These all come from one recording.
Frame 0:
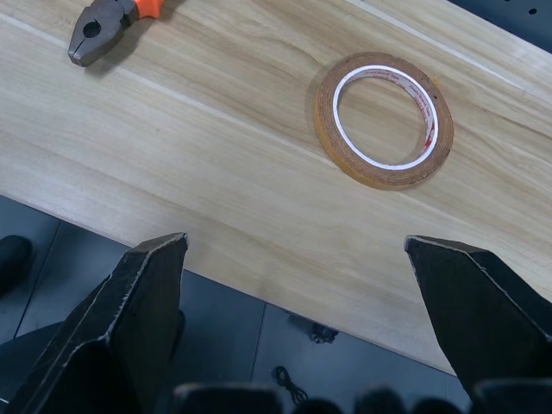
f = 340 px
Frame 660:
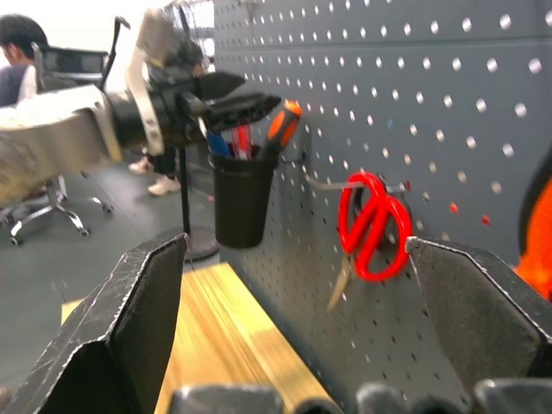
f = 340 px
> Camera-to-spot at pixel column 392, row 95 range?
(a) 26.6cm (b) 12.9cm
(a) 26.6cm
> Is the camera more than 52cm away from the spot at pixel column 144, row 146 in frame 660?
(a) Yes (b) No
(b) No
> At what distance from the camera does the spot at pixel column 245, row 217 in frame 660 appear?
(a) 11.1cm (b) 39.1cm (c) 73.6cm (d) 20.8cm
(b) 39.1cm
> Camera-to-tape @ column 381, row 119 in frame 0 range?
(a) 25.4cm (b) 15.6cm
(a) 25.4cm
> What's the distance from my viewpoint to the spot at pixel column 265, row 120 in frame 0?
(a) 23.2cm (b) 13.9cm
(a) 23.2cm
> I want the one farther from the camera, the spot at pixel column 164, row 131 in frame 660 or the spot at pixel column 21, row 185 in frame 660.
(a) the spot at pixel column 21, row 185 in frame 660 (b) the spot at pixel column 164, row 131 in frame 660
(b) the spot at pixel column 164, row 131 in frame 660
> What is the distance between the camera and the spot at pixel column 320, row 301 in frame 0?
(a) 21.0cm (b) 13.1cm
(a) 21.0cm
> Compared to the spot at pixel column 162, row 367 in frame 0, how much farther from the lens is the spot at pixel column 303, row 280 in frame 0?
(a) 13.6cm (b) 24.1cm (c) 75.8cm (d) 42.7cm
(a) 13.6cm
